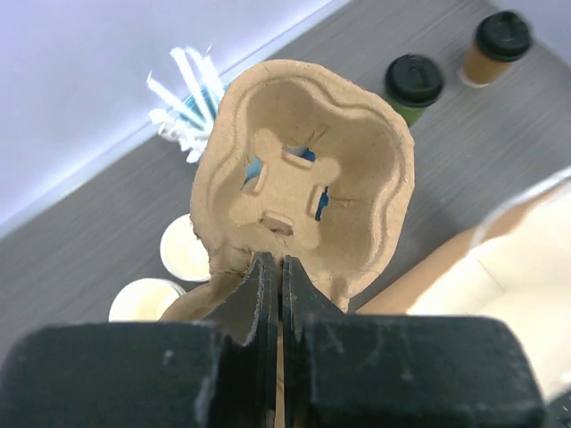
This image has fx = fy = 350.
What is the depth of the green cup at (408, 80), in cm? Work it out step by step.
Physical size ≈ 8.4 cm
Edges: (391, 63), (431, 104)
Size in the image = sqrt((431 - 391)^2 + (104 - 63)^2) = 57 px
Depth = focal length * physical size / size in the image = 350 * 8.4 / 57 = 51.6 cm
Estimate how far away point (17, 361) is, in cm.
3.2
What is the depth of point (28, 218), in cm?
60.1
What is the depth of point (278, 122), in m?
0.187
